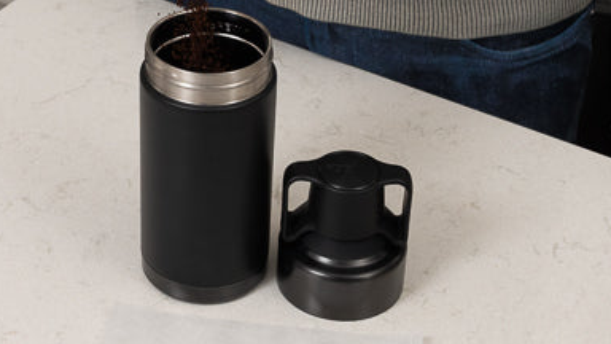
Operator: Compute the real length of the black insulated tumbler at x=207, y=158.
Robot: I make the black insulated tumbler at x=207, y=158 about 0.6 feet.
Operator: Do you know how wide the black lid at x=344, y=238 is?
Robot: Around 0.3 feet, I'd say.
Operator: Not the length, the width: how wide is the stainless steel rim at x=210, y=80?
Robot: Close to 0.3 feet.
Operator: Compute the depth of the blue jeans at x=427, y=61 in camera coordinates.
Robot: 5.2 feet, roughly.
